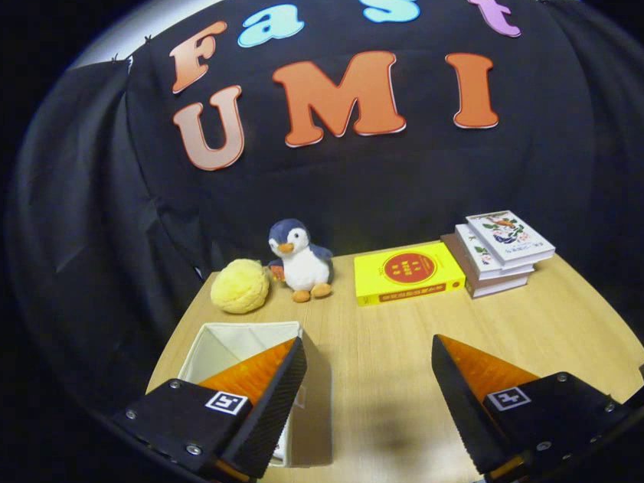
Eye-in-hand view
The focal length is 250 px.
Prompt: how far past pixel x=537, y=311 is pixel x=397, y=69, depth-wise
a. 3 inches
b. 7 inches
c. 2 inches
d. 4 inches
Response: b

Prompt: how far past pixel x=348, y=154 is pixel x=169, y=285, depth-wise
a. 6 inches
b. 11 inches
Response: b

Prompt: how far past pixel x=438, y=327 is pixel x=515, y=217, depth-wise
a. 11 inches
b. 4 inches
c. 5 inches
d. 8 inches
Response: c

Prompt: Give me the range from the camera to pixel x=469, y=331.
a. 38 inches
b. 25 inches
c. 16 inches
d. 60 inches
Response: c

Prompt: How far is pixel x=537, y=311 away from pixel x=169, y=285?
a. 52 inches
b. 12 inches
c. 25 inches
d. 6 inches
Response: a

